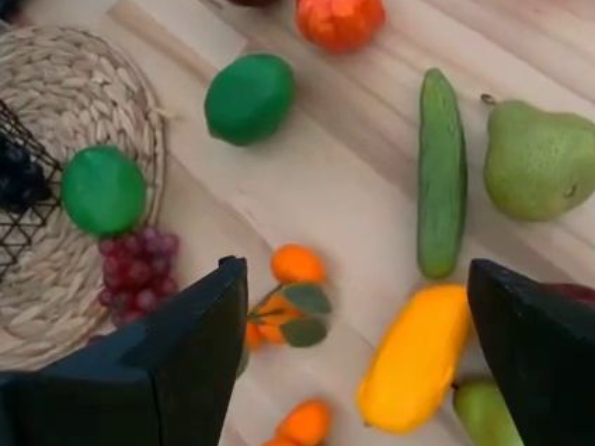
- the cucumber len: 6.2in
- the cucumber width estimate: 1.4in
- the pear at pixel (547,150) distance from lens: 11.3in
